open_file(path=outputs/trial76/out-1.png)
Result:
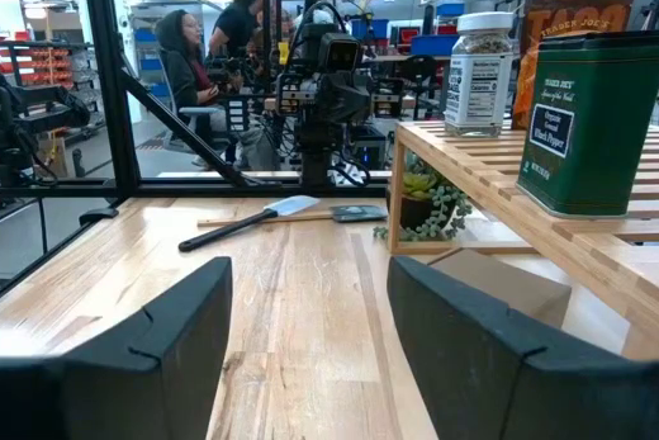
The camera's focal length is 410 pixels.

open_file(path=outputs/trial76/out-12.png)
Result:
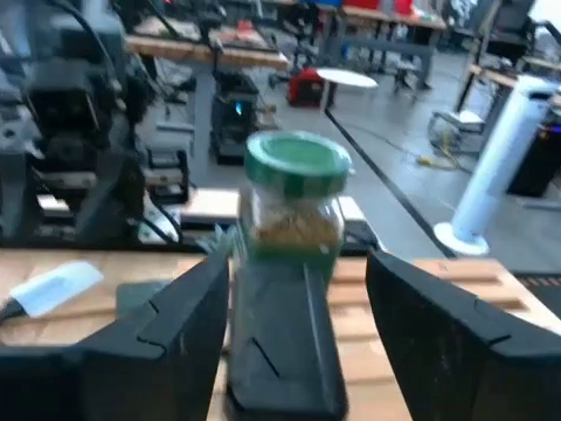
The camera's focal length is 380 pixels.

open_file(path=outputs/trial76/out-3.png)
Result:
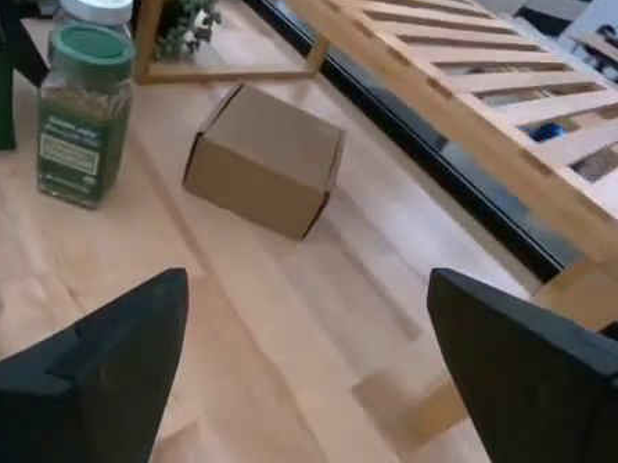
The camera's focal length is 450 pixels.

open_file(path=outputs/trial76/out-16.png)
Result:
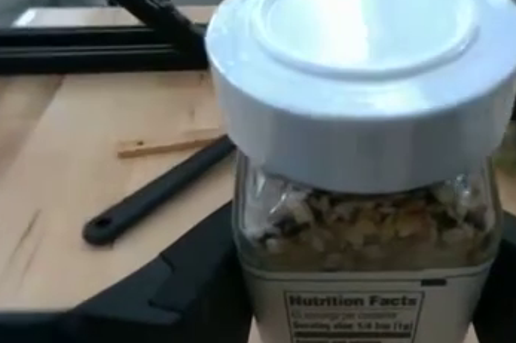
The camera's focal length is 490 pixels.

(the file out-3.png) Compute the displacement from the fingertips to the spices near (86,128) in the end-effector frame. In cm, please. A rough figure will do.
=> Estimate: 12 centimetres left, 1 centimetre up and 16 centimetres forward.
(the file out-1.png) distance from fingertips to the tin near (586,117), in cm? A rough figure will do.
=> approx 16 centimetres
